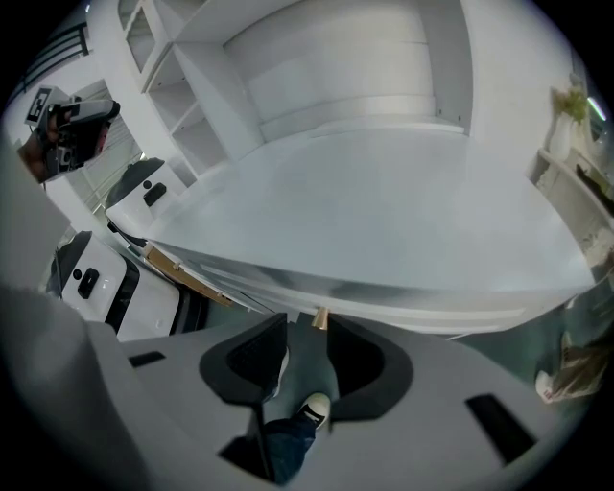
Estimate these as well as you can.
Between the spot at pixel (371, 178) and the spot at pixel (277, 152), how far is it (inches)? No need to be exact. 11
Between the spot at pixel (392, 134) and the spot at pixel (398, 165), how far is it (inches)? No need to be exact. 6
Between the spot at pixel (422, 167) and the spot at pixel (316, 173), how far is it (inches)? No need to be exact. 5
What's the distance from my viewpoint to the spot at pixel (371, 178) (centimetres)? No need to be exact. 13
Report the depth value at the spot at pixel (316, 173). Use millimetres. 173
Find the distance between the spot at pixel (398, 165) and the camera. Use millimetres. 139
